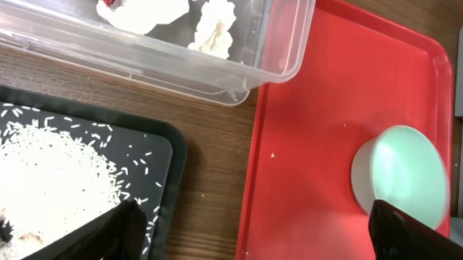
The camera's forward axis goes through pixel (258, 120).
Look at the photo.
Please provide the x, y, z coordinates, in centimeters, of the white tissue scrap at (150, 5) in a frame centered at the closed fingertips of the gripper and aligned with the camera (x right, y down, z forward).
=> (-9.6, -13.8, 14.0)
